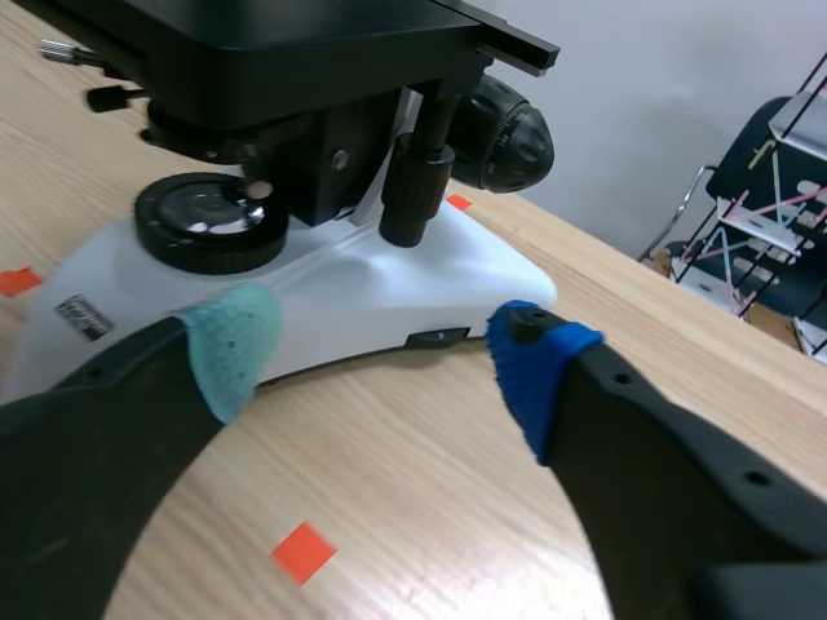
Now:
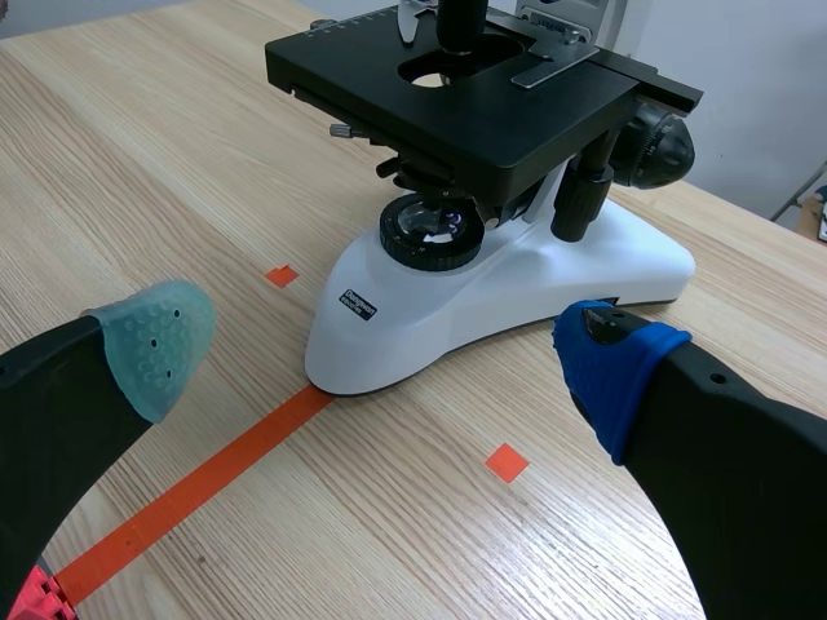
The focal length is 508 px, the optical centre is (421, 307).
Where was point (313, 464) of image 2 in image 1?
out of view
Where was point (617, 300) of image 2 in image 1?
[468, 330]
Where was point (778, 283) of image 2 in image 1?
[641, 321]
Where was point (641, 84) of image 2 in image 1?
[483, 27]
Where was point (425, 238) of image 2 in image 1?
[196, 226]
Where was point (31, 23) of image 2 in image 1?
out of view
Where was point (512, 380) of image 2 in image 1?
[328, 431]
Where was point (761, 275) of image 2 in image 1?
[625, 312]
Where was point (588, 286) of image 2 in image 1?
[432, 311]
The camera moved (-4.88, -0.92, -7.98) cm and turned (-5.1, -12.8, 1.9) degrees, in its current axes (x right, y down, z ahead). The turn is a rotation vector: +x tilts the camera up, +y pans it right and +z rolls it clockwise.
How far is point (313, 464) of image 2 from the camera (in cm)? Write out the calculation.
Match in image 1: out of view, so can't triangulate
Estimated depth ≈ 29.3 cm
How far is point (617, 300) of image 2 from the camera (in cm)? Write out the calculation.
Match in image 1: (468, 330)
Lens distortion: small
Without the rotation = (468, 330) rotated by (5.1, 12.8, -1.9) degrees = (587, 281)
Disparity in x = 587 - 617 = -30 px
Pixels from centre = 587 - 421 = 166 px
Depth = (focal length × move right - pixels from centre × move ahead) / disparity = (508 × (-4.88) - 166 × (-7.98)) / (-30) = (-2479.04 - (-1324.68)) / (-30) = -1154.36 / (-30) = 38.5 cm
